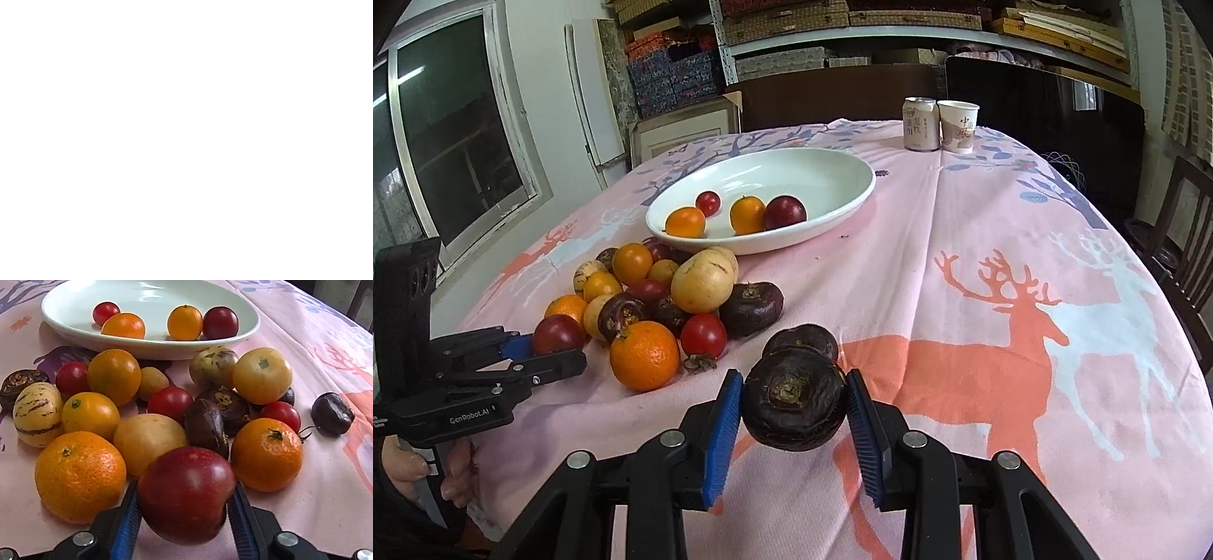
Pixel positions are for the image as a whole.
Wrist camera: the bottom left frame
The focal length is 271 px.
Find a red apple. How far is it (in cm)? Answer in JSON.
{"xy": [185, 494], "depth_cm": 9.5}
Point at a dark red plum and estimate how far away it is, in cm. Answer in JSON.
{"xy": [220, 322], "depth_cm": 26.0}
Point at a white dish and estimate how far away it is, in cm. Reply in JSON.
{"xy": [143, 285], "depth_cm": 37.5}
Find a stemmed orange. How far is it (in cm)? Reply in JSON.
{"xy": [266, 454], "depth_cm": 14.1}
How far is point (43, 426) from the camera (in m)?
0.143
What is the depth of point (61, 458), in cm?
11.3
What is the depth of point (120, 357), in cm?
17.3
